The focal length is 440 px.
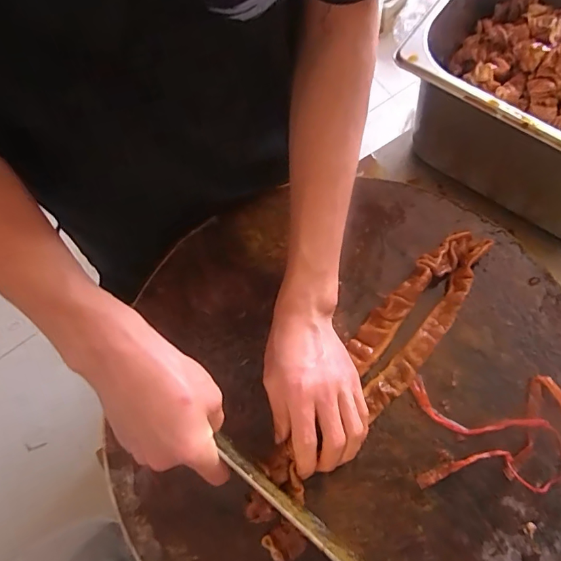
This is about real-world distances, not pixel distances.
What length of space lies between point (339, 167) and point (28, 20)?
0.22 meters

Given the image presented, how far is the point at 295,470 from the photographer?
1.162 ft

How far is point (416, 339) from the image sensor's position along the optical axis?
1.301 ft

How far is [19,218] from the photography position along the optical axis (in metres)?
0.31

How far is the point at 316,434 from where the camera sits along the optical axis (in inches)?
13.63

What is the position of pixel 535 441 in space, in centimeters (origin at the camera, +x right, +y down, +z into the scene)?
(22.6, 14.2, 35.8)

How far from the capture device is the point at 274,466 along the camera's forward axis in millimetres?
372

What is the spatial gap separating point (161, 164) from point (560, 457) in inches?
17.38

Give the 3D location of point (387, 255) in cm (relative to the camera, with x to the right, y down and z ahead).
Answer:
(11.0, -2.5, 44.1)

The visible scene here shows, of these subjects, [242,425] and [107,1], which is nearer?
[107,1]

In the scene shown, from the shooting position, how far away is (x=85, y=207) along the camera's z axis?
1.318ft

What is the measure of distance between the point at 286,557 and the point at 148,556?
0.12 metres

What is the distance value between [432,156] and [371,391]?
32.5 cm

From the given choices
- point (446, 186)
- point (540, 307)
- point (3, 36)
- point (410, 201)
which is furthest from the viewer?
point (446, 186)

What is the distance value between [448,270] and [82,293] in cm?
31.4

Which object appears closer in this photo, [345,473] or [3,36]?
[3,36]

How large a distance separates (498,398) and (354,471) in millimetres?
146

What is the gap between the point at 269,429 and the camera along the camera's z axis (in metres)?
0.39

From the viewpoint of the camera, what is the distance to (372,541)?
1.134 ft

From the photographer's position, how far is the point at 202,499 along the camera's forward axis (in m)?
0.37

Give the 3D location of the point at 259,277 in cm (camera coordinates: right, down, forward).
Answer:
(-2.0, -0.2, 45.5)

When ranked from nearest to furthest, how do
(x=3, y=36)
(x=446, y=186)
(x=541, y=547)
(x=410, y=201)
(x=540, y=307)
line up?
(x=3, y=36)
(x=541, y=547)
(x=540, y=307)
(x=410, y=201)
(x=446, y=186)

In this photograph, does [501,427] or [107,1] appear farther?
[501,427]
